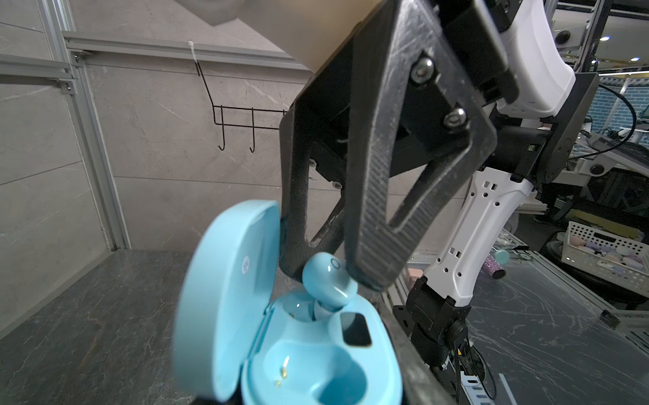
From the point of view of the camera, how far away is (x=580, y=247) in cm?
96.9

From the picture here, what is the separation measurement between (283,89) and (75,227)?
59.3 centimetres

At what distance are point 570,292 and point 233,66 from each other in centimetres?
101.8

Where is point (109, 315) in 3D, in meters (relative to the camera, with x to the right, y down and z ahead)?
(-0.425, 0.230, 0.446)

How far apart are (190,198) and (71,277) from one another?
0.965ft

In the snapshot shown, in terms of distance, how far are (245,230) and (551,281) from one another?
0.909m

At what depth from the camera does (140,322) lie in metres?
0.440

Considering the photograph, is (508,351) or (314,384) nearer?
(314,384)

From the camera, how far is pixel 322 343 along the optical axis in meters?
0.066

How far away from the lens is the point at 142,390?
344mm

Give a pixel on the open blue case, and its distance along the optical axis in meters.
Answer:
[316, 371], 0.062 meters

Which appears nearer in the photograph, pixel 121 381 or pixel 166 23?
pixel 121 381

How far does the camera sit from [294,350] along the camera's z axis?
2.54 inches

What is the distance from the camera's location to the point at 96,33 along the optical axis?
19.10 inches

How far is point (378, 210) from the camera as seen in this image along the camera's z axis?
64mm

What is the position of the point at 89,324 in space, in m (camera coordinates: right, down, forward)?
(-0.444, 0.237, 0.428)

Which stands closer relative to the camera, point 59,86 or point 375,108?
point 375,108

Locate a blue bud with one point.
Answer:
(328, 285)

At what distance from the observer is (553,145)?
27.9 cm
